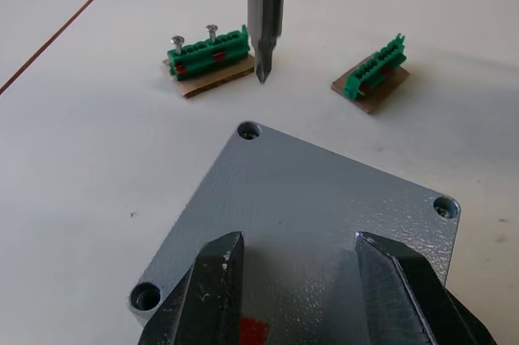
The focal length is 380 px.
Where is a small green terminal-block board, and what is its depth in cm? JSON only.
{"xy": [200, 58], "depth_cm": 20.8}
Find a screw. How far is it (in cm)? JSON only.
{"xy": [176, 39], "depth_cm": 19.6}
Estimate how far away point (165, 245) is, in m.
0.105
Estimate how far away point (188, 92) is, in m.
0.207
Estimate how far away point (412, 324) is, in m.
0.065
